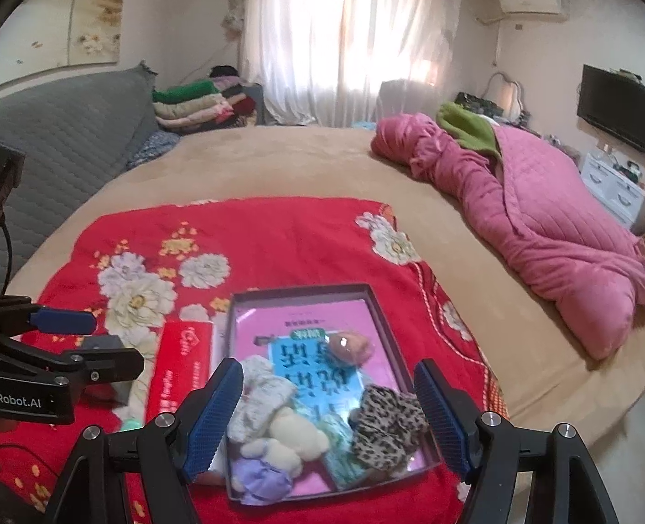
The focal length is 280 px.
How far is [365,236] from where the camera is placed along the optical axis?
59.4 cm

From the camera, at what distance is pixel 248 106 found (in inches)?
84.97

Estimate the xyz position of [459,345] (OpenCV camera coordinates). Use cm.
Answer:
(20.9, 12.4, 38.2)

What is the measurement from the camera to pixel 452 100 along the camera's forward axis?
2.55 metres

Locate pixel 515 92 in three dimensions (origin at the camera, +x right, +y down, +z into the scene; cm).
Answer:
(200.7, -188.2, 207.1)

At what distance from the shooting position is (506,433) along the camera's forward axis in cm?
5.8

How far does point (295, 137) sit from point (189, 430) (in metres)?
1.55

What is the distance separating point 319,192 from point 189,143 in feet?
3.42

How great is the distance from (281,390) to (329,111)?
2739mm

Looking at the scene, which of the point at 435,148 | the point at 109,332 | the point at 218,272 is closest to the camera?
the point at 109,332

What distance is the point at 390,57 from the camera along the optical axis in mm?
2224

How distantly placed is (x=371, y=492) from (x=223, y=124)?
2.05 metres

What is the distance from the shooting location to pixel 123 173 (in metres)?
1.08

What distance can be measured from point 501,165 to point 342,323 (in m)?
0.78

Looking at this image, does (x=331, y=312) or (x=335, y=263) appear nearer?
(x=331, y=312)

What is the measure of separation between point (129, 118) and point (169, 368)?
1.59 m

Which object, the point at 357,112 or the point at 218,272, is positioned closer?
the point at 218,272

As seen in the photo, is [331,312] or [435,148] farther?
[435,148]

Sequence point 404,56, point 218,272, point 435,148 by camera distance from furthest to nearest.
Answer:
point 404,56 → point 435,148 → point 218,272

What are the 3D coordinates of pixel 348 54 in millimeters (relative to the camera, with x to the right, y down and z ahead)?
(224, -1997, 2160)

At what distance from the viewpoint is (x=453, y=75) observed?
2.37m

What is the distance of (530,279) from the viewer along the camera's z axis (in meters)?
0.49

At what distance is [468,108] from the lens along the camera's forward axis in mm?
2439
